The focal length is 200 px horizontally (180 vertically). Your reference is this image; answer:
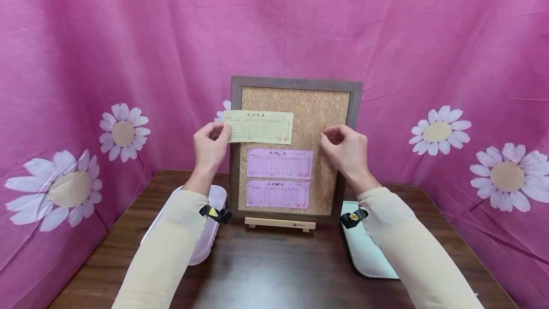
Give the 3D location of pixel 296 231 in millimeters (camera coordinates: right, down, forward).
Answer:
(74, 244, 566)

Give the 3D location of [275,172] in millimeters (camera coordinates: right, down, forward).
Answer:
(14, 50, 509)

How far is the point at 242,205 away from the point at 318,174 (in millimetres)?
223

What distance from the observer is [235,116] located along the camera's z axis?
1.481 ft

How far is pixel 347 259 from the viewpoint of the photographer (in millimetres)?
507

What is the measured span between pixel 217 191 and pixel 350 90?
481mm

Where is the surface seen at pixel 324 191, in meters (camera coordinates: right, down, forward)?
(0.142, 0.107, 0.517)

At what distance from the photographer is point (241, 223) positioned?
58.2 cm

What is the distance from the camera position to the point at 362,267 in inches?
18.55

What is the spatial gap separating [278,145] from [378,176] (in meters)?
0.474

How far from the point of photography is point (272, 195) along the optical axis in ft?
1.726

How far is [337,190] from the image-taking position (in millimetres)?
517

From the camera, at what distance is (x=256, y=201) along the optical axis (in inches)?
20.93

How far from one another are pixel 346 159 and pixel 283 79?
0.800 feet

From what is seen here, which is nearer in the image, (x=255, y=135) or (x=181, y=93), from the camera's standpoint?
(x=255, y=135)

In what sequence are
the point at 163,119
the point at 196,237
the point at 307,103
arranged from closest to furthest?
1. the point at 196,237
2. the point at 307,103
3. the point at 163,119

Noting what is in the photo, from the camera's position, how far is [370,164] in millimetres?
711

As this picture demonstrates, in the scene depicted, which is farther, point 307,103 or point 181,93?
point 181,93

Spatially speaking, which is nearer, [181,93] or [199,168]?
[199,168]

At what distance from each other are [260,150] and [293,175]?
11.1 centimetres

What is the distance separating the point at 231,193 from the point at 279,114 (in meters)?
0.258

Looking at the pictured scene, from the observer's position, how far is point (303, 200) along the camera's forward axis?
525mm

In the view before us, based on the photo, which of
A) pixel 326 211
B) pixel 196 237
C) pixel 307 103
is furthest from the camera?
pixel 326 211
